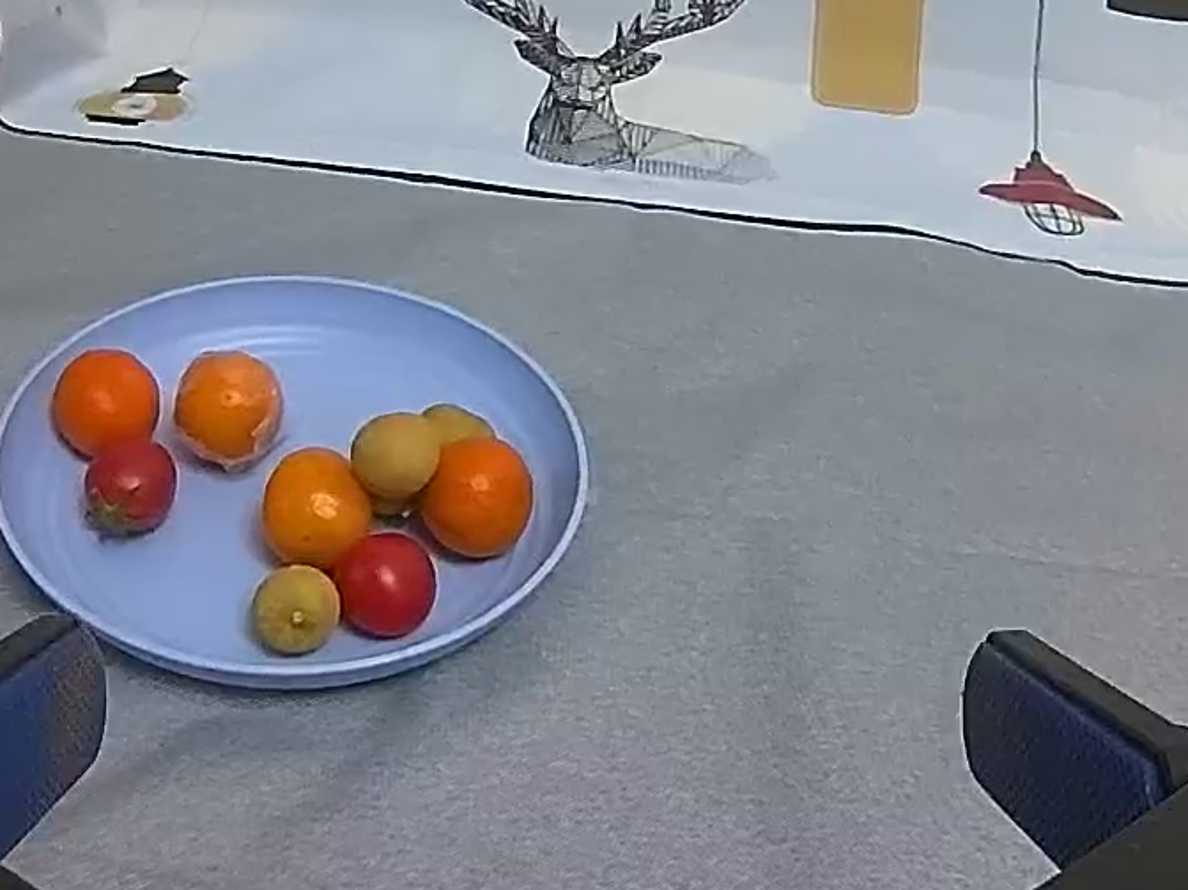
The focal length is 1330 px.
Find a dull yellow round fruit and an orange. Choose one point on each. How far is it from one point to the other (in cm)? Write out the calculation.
Dull yellow round fruit: pixel (395, 453), depth ≈ 41.2 cm
Orange: pixel (475, 501), depth ≈ 41.3 cm
Gap across the image ≈ 2.9 cm
Depth gap = 41.3 - 41.2 = 0.1 cm
Distance = sqrt(gap across the image^2 + depth gap^2) = sqrt(2.9^2 + 0.1^2) = 2.9 cm
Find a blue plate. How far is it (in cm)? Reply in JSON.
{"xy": [356, 349], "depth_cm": 49.8}
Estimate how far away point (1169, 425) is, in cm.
50.8
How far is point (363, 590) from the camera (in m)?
0.39
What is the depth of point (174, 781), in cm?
33.9
